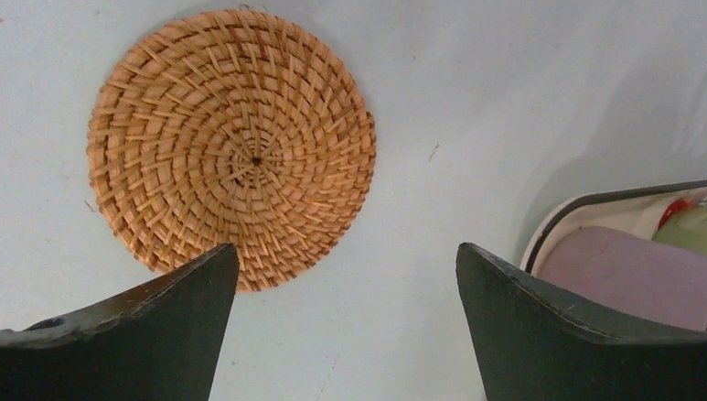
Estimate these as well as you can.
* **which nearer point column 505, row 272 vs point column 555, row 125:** Point column 505, row 272
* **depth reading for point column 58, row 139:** 12.3 cm
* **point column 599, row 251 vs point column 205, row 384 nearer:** Point column 205, row 384
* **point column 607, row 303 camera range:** 21.4 cm
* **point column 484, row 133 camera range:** 20.5 cm
